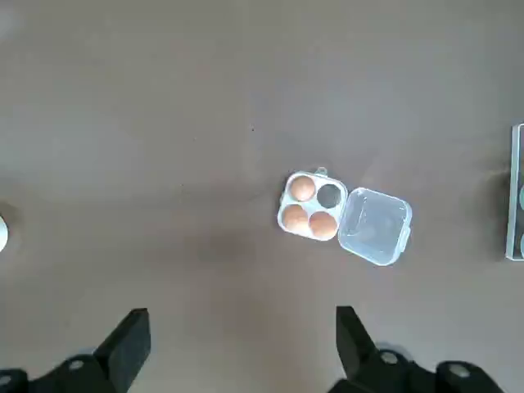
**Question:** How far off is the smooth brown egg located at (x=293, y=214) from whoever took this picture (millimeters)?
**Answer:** 517

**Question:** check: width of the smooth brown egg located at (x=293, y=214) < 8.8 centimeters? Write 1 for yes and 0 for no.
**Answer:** 1

